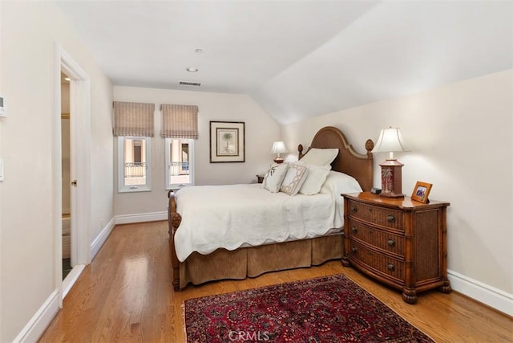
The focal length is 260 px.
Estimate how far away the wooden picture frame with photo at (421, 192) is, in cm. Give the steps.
Endpoints: (424, 181), (419, 202)
True size ≈ 19.3 cm
Size in the image = √((424 − 419)² + (202 − 181)²) = 22 px
Distance = focal length × true size / size in the image = 260 × 19.3 / 22 = 228.1 cm
